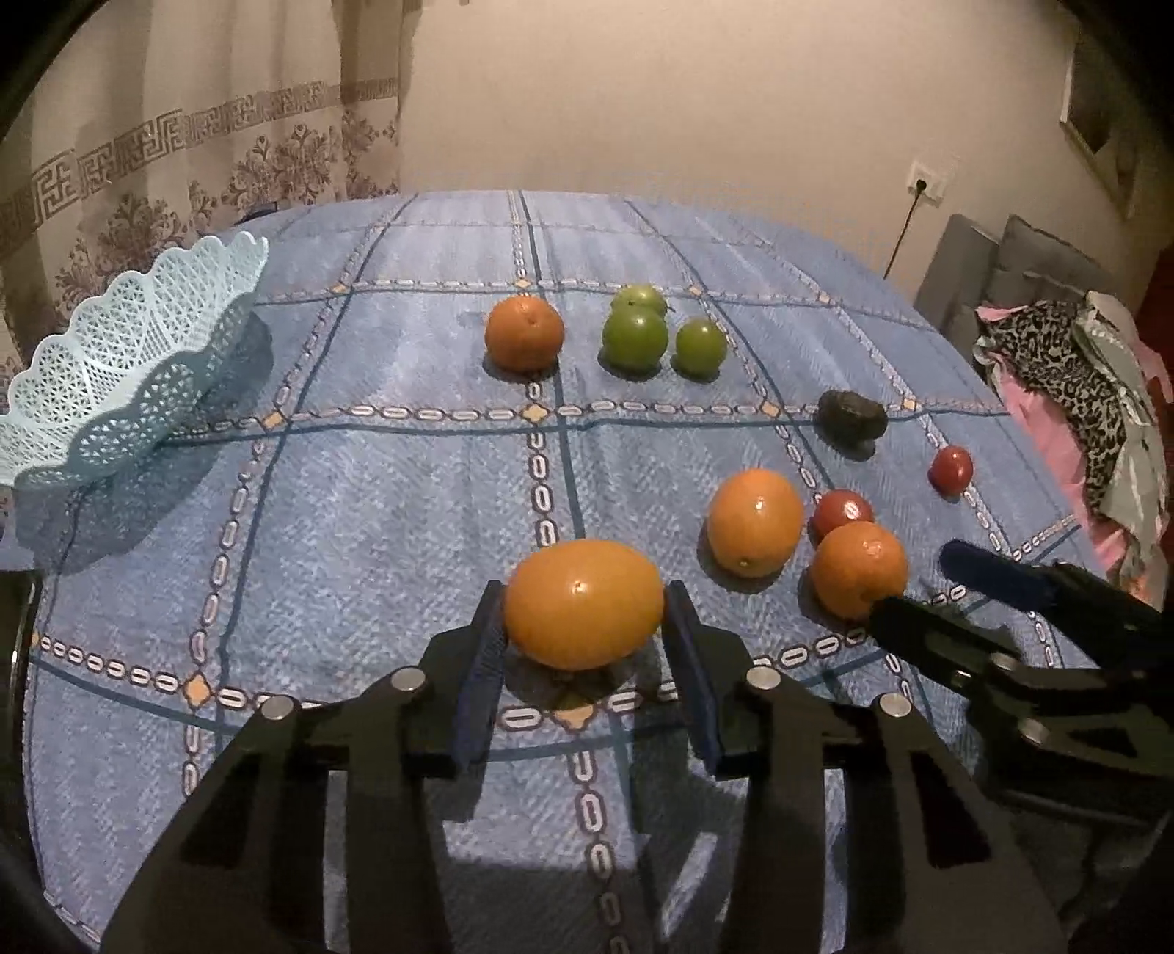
Would an on-camera flash light the green tomato at (x=633, y=332) more strongly than the orange at (x=585, y=604)?

no

A laser rangefinder at the camera fires one pulse that strikes both the small red fruit at (x=952, y=472) and the orange at (x=585, y=604). Does the reflection off the small red fruit at (x=952, y=472) come back later?

yes

In the image, which direction should the green tomato at (x=633, y=332) be nudged to increase its distance from the small red fruit at (x=952, y=472), right or left?

left

Knock the green tomato at (x=633, y=332) into the small red fruit at (x=952, y=472): which way does the small red fruit at (x=952, y=472) go on camera, right or left?

right

